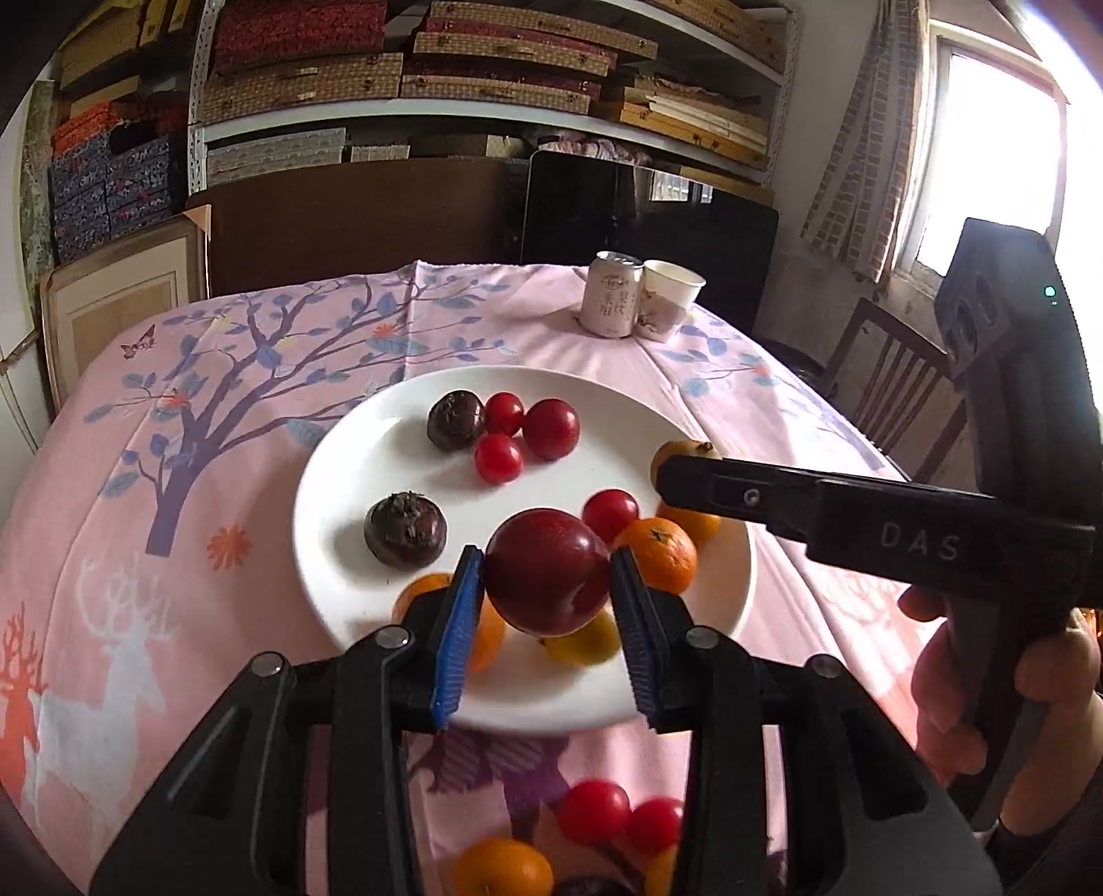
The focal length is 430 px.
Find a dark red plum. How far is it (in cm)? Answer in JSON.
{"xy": [549, 571], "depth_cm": 11.5}
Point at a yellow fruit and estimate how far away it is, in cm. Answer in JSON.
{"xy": [587, 645], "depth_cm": 16.2}
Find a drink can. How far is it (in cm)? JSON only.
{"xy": [611, 293], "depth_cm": 43.7}
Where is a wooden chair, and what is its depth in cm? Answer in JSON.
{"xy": [890, 393], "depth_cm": 68.4}
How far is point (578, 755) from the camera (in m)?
0.15
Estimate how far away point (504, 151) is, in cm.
101.0
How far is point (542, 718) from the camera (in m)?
0.14
